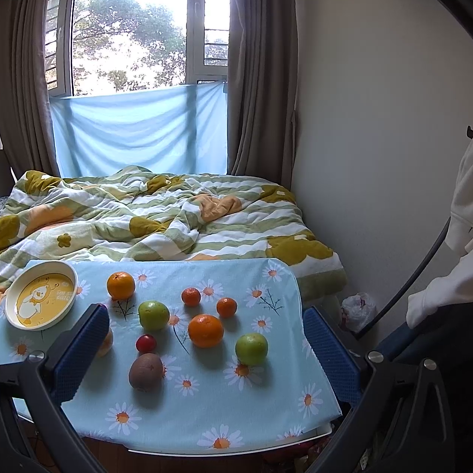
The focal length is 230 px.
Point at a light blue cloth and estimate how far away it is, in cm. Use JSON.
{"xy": [174, 130], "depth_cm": 147.8}
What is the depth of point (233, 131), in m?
1.378
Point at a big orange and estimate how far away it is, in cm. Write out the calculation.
Location: (205, 330)
Opposite edges: (187, 331), (223, 331)
Apparent span = 223 - 187 = 36 px
Physical span ~ 5.8 cm
Depth = focal length * physical span / apparent span = 230 * 5.8 / 36 = 37.1 cm
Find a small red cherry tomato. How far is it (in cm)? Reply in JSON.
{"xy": [147, 343], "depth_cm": 34.2}
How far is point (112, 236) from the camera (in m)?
0.894
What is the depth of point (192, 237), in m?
0.888
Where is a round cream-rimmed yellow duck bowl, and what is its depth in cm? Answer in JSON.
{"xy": [41, 296], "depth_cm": 41.6}
